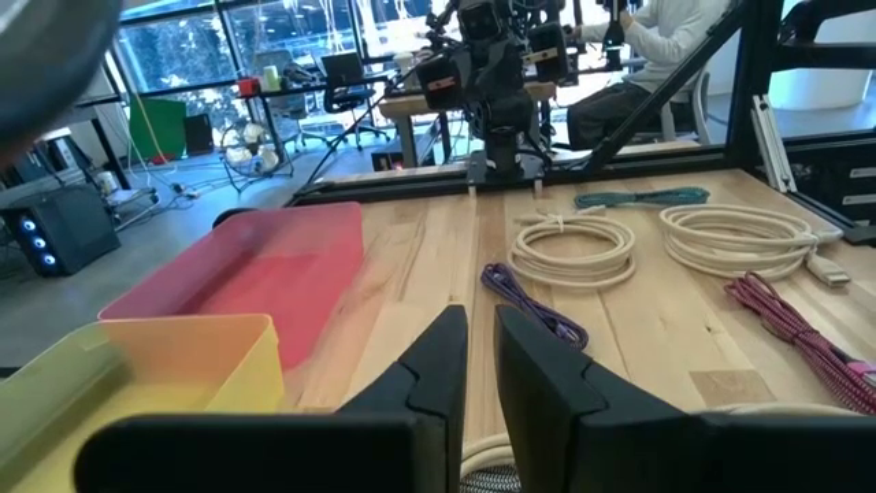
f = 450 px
What is the lateral distance, with direction, from the gripper tips to the yellow plastic bin seen at <186, 363> in centimetres? -> Left 23.4 cm
In the wrist camera, up or down from the end effector centerline, how far is the yellow plastic bin seen at <186, 363> in centimetres? -> Down 17.0 cm
